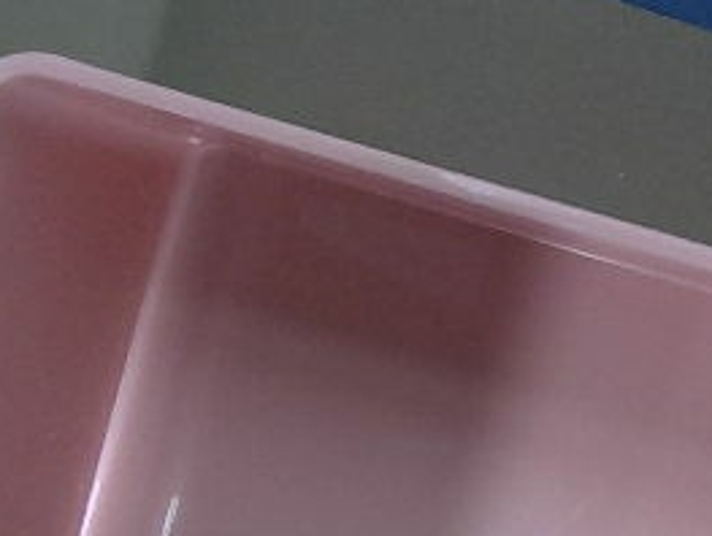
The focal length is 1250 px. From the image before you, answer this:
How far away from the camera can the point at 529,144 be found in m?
0.32

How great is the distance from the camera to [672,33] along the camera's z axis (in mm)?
313

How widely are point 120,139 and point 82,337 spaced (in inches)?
2.01

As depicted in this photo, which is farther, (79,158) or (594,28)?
(594,28)

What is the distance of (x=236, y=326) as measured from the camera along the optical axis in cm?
33.6

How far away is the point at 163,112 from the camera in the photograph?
0.24 metres

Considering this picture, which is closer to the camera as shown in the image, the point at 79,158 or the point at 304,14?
the point at 79,158

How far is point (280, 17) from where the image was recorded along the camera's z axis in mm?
332

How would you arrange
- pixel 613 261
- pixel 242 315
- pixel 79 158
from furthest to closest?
pixel 242 315
pixel 613 261
pixel 79 158

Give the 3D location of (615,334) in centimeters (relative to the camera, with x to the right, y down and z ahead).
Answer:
(6.7, 1.7, 31.8)

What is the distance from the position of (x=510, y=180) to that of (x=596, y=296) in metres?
0.04

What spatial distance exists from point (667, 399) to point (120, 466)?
14.6cm

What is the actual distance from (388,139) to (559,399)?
0.08 m

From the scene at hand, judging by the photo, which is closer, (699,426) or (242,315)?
(699,426)

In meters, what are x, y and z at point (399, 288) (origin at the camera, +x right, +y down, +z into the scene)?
(0.011, 0.005, 0.327)

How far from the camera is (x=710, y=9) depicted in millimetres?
311

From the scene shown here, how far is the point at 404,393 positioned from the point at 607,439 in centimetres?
5.4

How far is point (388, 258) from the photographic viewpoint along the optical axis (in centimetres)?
32.7

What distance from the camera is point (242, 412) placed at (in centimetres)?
33.7

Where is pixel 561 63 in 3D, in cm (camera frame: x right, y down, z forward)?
(5.3, -5.3, 31.9)

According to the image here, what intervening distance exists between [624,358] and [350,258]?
7.6cm

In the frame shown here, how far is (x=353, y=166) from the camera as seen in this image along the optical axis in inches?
9.13

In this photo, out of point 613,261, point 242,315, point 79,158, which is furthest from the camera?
point 242,315
